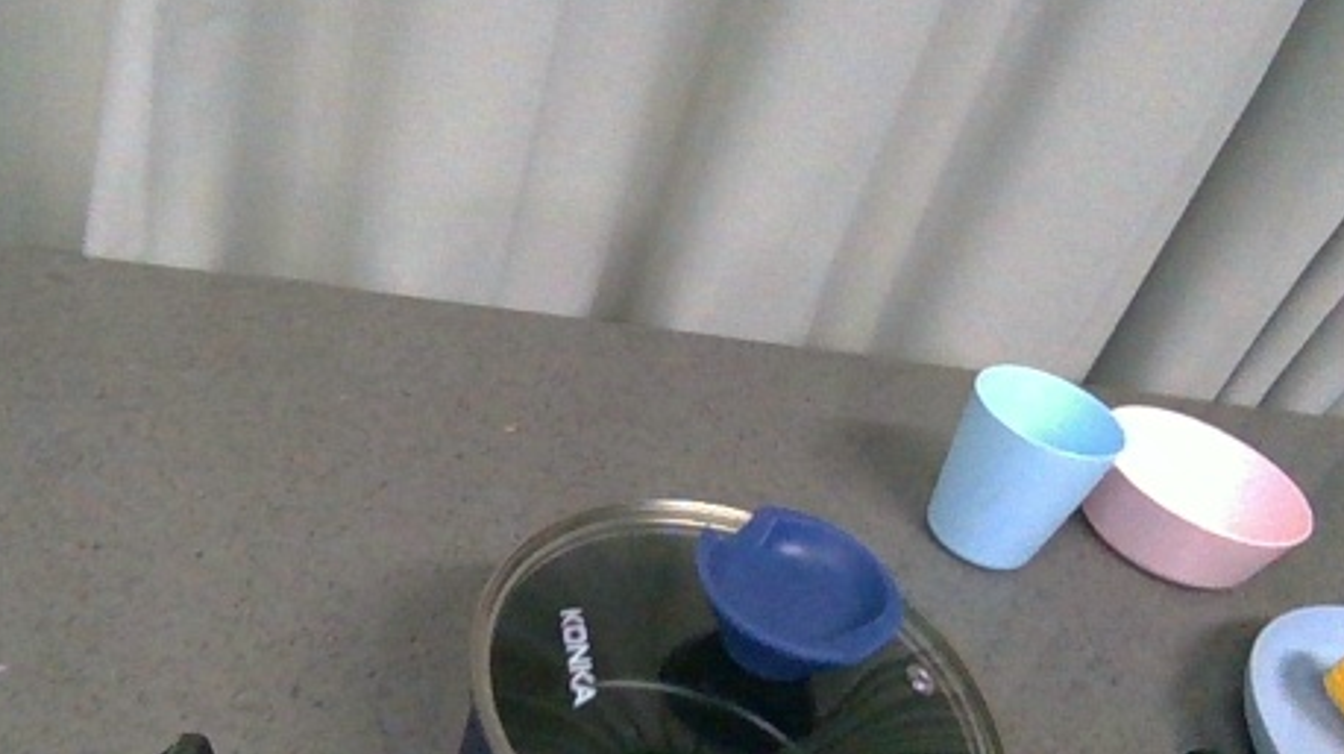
### What gripper opening do I need for the pale blue cup?
a: 1.8 inches
b: 1.3 inches
c: 3.6 inches
d: 2.6 inches
d

### How far does the pale blue cup extend at its longest?
a: 4.1 inches
b: 8.2 inches
a

### From this vantage point, how far off is the pale blue cup?
a: 21.9 inches
b: 69.5 inches
c: 12.3 inches
d: 39.0 inches
a

